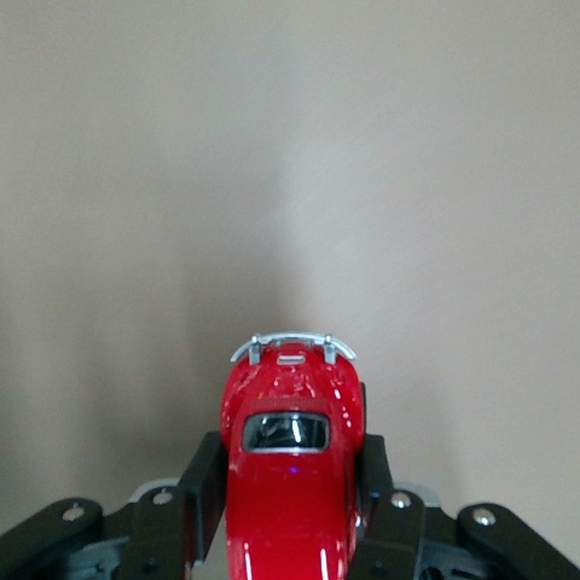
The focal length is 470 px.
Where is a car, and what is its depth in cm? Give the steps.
Pixel: (289, 465)
Endpoints: (227, 456), (358, 456)
Apparent size = 358 - 227 = 131 px
Physical size ≈ 3.8 cm
Depth = focal length × physical size / apparent size = 470 × 3.8 / 131 = 13.6 cm
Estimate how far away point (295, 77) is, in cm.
23.6
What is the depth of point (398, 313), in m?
0.246
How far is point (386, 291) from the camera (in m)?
0.245
